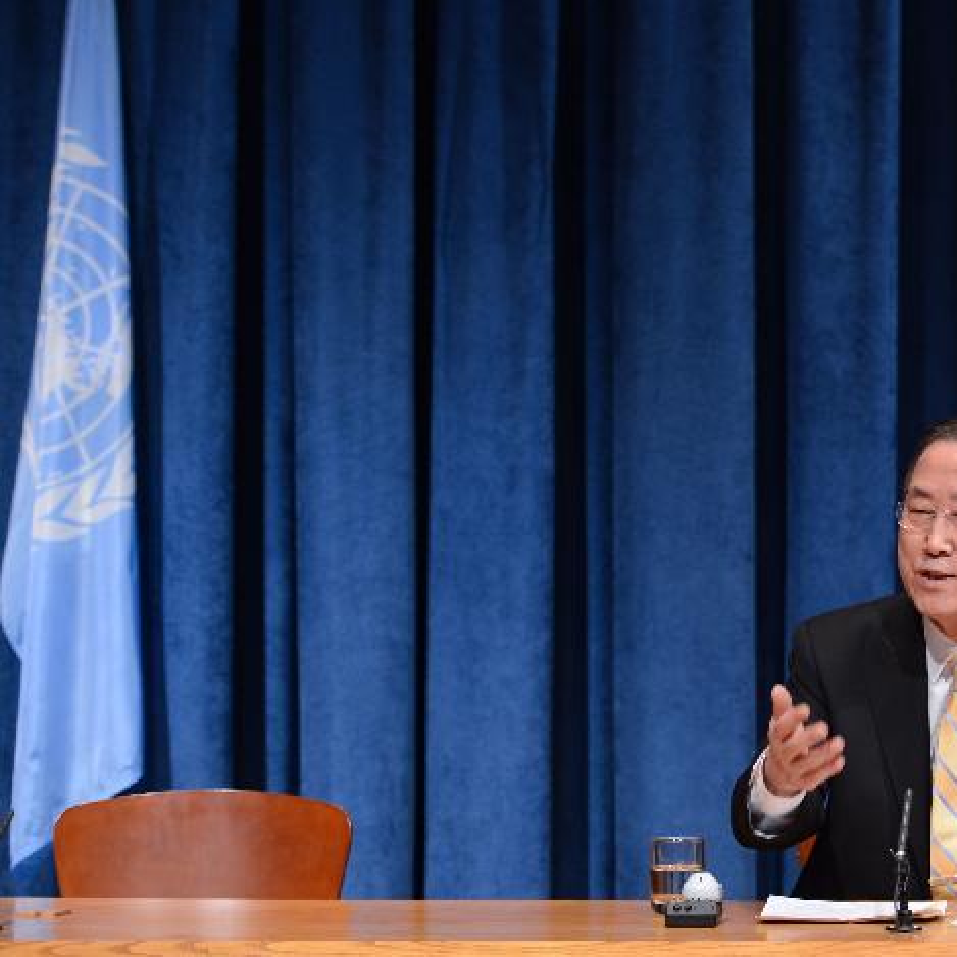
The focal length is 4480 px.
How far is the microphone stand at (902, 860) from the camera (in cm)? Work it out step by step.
Opposite edges: (908, 788), (903, 933)
Physical size ≈ 17.6 cm
Size in the image = √((908 − 903)² + (933 − 788)²) = 145 px
Depth = focal length × physical size / size in the image = 4480 × 17.6 / 145 = 543.8 cm
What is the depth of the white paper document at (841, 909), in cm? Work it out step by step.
Opposite edges: (760, 910), (947, 909)
Physical size ≈ 23.6 cm
Size in the image = √((947 − 760)² + (910 − 909)²) = 187 px
Depth = focal length × physical size / size in the image = 4480 × 23.6 / 187 = 565.4 cm
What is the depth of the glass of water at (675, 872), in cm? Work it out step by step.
Opposite edges: (663, 834), (663, 912)
Physical size ≈ 9.9 cm
Size in the image = 912 − 834 = 78 px
Depth = focal length × physical size / size in the image = 4480 × 9.9 / 78 = 568.6 cm
